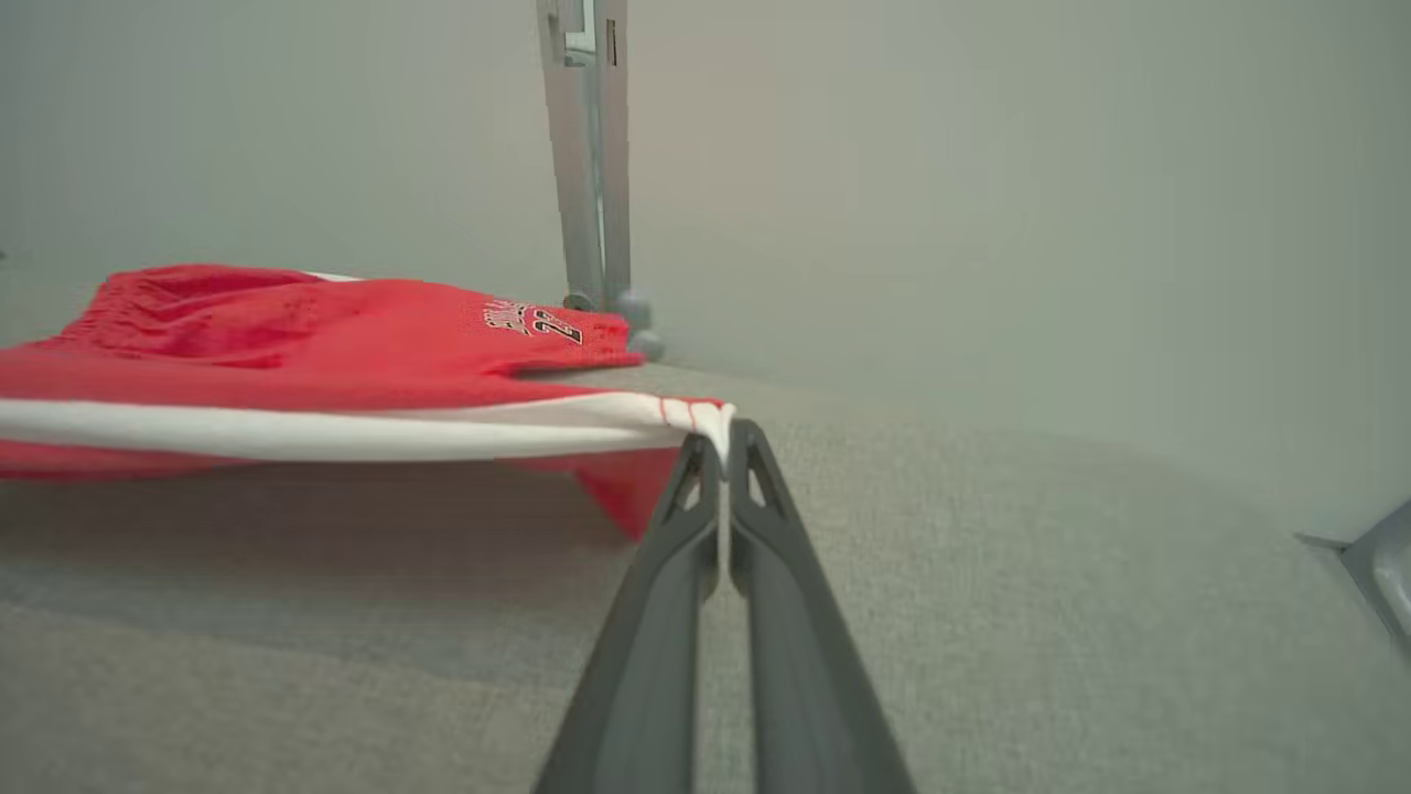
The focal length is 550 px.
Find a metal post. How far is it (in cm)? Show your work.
Location: (591, 165)
Edge pixels: (555, 184), (629, 176)
Span in pixels = √((629 - 555)² + (184 - 176)²) = 74 px
True span ≈ 7.7 cm
Depth = focal length × true span / span in pixels = 550 × 7.7 / 74 = 57.2 cm
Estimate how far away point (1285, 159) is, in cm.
42.6
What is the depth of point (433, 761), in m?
0.153
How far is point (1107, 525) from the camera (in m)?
0.256
